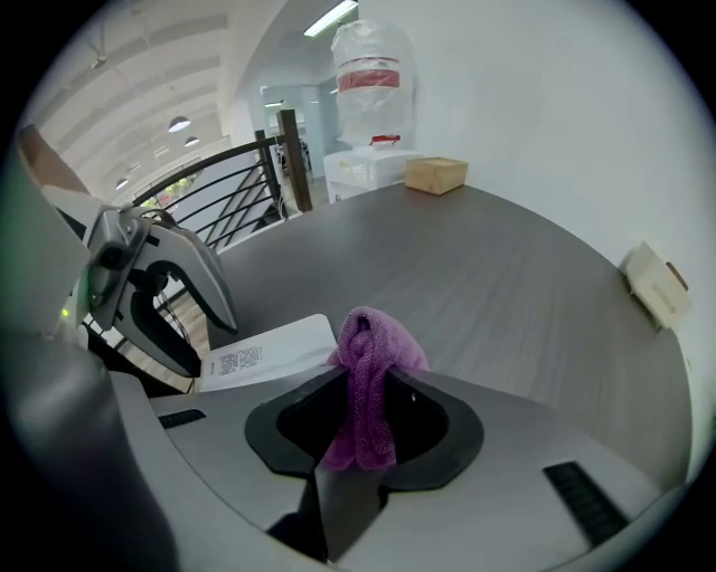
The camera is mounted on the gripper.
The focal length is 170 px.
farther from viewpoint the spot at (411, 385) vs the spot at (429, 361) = spot at (429, 361)
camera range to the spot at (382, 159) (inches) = 17.2
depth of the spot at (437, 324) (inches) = 6.2
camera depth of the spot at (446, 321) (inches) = 6.3
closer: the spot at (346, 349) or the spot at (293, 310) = spot at (346, 349)
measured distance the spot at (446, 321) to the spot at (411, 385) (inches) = 4.1
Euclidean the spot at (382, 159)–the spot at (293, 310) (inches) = 19.4
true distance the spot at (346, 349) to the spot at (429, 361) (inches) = 3.0
